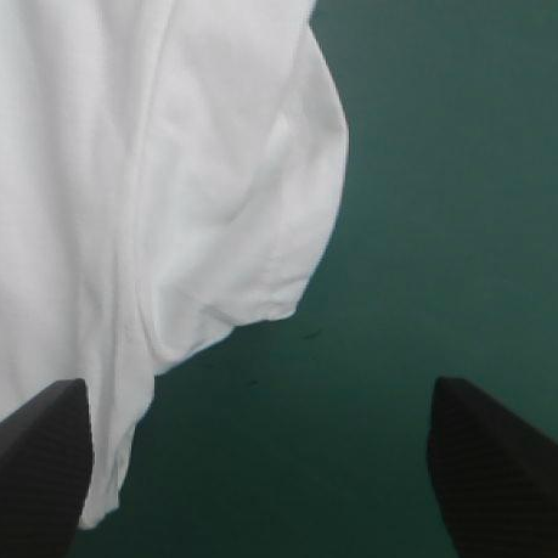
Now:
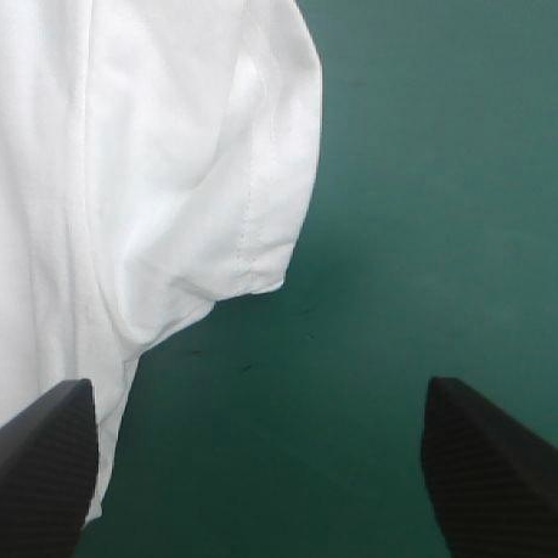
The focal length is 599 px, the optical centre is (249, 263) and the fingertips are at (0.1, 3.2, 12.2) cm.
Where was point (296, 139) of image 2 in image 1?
[320, 192]
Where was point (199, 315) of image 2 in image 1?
[221, 337]
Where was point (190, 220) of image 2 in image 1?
[222, 255]
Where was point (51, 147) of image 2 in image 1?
[106, 184]
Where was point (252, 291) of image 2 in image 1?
[268, 318]
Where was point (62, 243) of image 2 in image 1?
[110, 270]
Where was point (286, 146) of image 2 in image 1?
[311, 197]
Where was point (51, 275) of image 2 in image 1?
[97, 296]
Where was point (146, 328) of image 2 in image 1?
[176, 348]
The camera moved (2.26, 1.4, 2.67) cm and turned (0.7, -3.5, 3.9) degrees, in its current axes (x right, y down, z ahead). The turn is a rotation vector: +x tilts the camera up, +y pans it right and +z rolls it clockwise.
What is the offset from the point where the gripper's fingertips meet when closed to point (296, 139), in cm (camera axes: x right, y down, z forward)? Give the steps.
Same point in image 1: (320, 192)
Lens distortion: small
Without the rotation = (320, 192) rotated by (-0.7, 3.5, -3.9) degrees = (352, 193)
Disparity in x = 352 − 296 = 56 px
Pixels from centre = 352 − 249 = 103 px
Depth = (focal length × move right − pixels from centre × move ahead) / disparity = (599 × 2.26 − 103 × 2.67) / 56 = (1353.74 − 275.01) / 56 = 1078.73 / 56 = 19.3 cm
Right of the camera = (x − centre x) × depth / focal length = (296 − 249) × 19.3 / 599 = 1.5 cm
Down from the camera = (y − centre y) × depth / focal length = (139 − 263) × 19.3 / 599 = -4.0 cm
From the fingertips = (right, down, depth) − fingertips = (1.5, -4.0, 19.3) − (0.1, 3.2, 12.2) = (1.4, -7.2, 7.1) cm
Would the fingertips close on that exact spot? no
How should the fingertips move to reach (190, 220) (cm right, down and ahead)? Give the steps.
Same point in image 1: (222, 255)
Lens distortion: small
Without the rotation = (222, 255) rotated by (-0.7, 3.5, -3.9) degrees = (258, 263)
Disparity in x = 258 − 190 = 68 px
Pixels from centre = 258 − 249 = 9 px
Depth = (focal length × move right − pixels from centre × move ahead) / disparity = (599 × 2.26 − 9 × 2.67) / 68 = (1353.74 − 24.03) / 68 = 1329.71 / 68 = 19.6 cm
Right of the camera = (x − centre x) × depth / focal length = (190 − 249) × 19.6 / 599 = -1.9 cm
Down from the camera = (y − centre y) × depth / focal length = (220 − 263) × 19.6 / 599 = -1.4 cm
From the fingertips = (right, down, depth) − fingertips = (-1.9, -1.4, 19.6) − (0.1, 3.2, 12.2) = (-2.0, -4.6, 7.4) cm
Would the fingertips close on that exact spot? no
